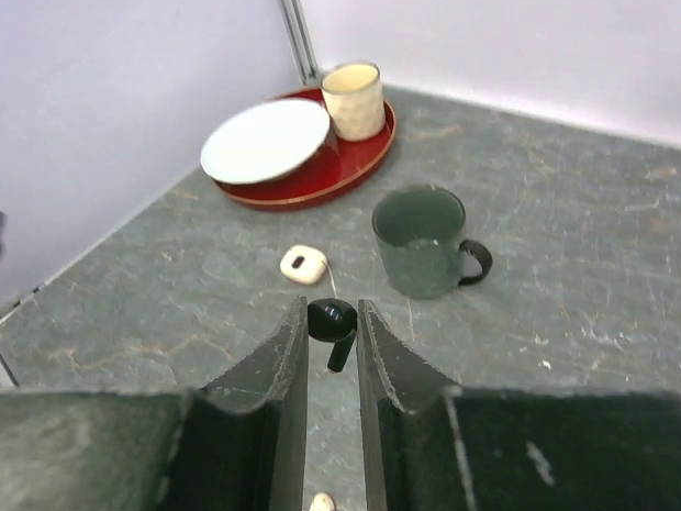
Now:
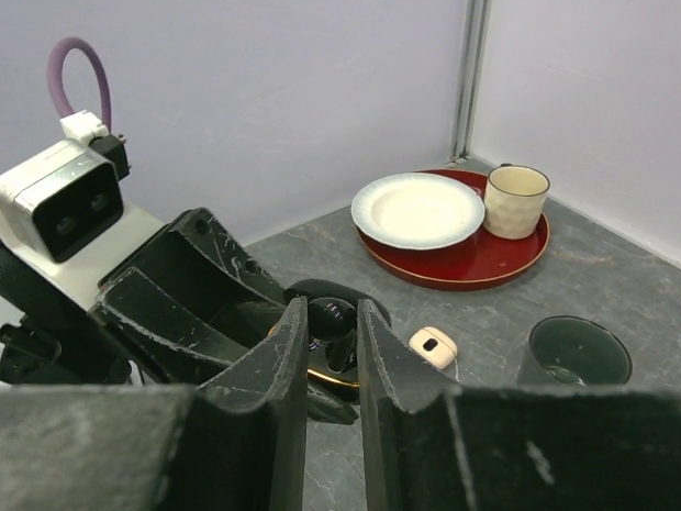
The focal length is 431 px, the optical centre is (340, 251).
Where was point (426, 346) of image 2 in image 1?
[294, 264]
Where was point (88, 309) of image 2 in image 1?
out of view
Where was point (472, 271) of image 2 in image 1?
[332, 181]
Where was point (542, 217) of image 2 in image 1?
[386, 107]
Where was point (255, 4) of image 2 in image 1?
out of view
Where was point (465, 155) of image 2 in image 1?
[313, 74]
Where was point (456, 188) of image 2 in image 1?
[298, 106]
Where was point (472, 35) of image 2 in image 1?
out of view
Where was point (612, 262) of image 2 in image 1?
[460, 129]
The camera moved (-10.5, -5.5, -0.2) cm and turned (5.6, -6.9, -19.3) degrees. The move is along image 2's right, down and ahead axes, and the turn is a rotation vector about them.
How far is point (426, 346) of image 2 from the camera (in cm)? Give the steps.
In image 1: (294, 264)
Lens distortion: small
Without the rotation = (294, 264) rotated by (-5.6, 6.9, 19.3) degrees = (336, 298)
Parallax in x = 336 − 426 = -90 px
Pixels from centre = 336 − 340 = -4 px
Depth = (focal length × move right − pixels from centre × move ahead) / parallax = (431 × (-10.5) − (-4) × (-0.2)) / (-90) = (-4525.5 − 0.8) / (-90) = -4526.3 / (-90) = 50.3 cm
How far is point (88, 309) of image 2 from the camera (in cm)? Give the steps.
In image 1: out of view, so can't triangulate
Depth ≈ 20.0 cm
